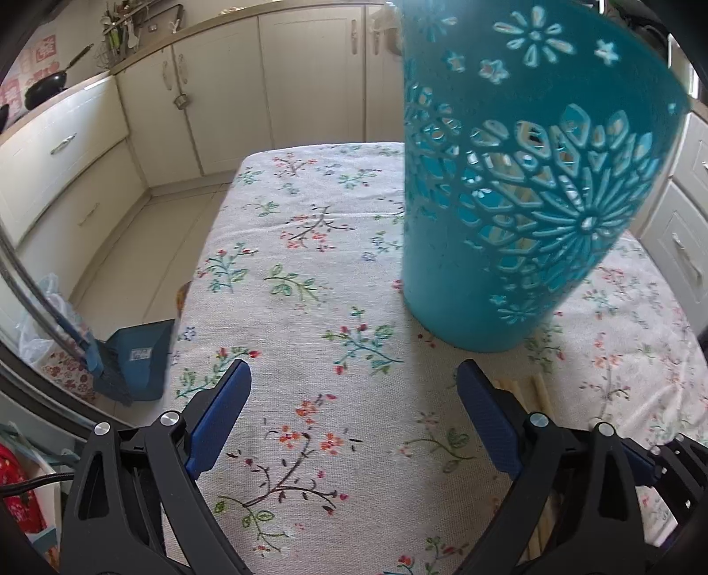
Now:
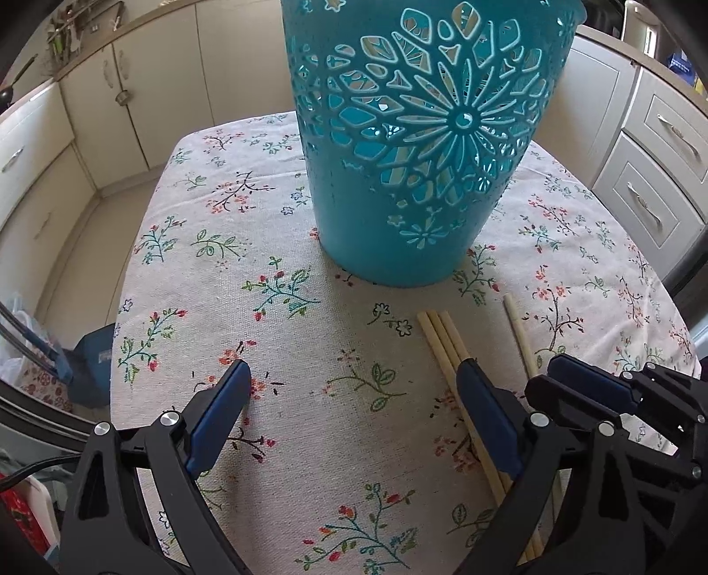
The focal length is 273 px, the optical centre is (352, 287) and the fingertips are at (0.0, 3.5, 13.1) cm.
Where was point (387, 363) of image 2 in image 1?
[462, 427]
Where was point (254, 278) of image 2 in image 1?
[335, 328]
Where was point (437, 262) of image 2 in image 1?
[517, 332]
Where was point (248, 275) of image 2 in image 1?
[328, 324]
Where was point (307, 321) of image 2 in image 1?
[389, 380]
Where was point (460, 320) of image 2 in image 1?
[528, 388]
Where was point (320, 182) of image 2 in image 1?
[427, 248]
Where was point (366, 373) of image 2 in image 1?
[442, 436]
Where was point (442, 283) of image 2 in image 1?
[515, 349]
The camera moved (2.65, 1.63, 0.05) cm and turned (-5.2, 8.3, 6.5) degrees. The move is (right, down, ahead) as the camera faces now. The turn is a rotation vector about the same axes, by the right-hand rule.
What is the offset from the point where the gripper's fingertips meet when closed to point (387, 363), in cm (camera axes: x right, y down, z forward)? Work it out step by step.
In image 1: (462, 427)
Lens distortion: too large to triangulate
Estimated depth ≈ 12.3 cm
Right of the camera = (x − centre x) × depth ÷ focal length = (387 − 352) × 12.3 ÷ 273 = 1.6 cm
Down from the camera = (y − centre y) × depth ÷ focal length = (363 − 287) × 12.3 ÷ 273 = 3.4 cm
Offset = (right, down, depth) − fingertips = (1.6, 3.4, 12.3) − (0.0, 3.5, 13.1) = (1.6, -0.1, -0.8) cm
Would closing now pinch that exact spot? yes
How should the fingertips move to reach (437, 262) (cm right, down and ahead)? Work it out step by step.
In image 1: (517, 332)
Lens distortion: too large to triangulate
Estimated depth ≈ 13.2 cm
Right of the camera ≈ 4.3 cm
Down from the camera ≈ -1.3 cm
Offset = (right, down, depth) − fingertips = (4.3, -1.3, 13.2) − (0.0, 3.5, 13.1) = (4.3, -4.8, 0.1) cm
Would closing now pinch that exact spot? no
